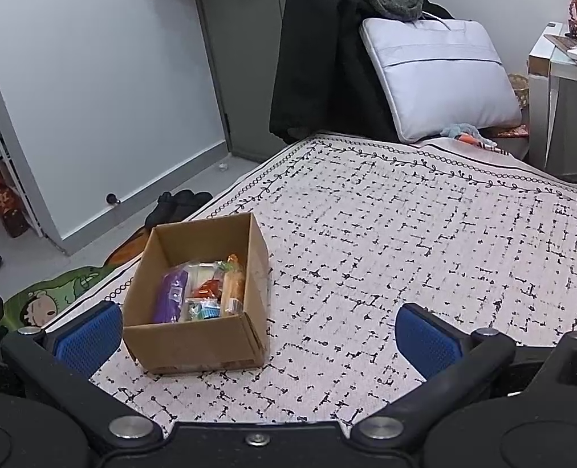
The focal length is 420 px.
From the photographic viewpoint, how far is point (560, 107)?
37.26 inches

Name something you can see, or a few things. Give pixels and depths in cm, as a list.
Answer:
- box [197, 343]: 45.2 cm

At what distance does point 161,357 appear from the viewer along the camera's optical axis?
1.539 ft

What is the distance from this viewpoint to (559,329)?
436mm

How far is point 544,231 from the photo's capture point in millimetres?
568

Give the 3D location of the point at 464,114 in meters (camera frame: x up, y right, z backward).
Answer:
(0.250, 0.382, -0.838)

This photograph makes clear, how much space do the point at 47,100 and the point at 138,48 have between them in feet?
1.394

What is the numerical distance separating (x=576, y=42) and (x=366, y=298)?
66.4 cm

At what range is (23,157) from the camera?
1271 millimetres

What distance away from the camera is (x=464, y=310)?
0.487 meters

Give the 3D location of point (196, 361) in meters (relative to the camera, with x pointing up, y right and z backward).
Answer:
(-0.149, -0.104, -0.472)

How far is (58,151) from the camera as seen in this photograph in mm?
1356

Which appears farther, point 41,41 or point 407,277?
point 41,41

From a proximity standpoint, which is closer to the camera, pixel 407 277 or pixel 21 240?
pixel 407 277

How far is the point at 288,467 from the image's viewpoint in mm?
52

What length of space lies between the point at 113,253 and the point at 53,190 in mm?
325

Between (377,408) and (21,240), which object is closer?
(377,408)

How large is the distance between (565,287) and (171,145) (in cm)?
159.9
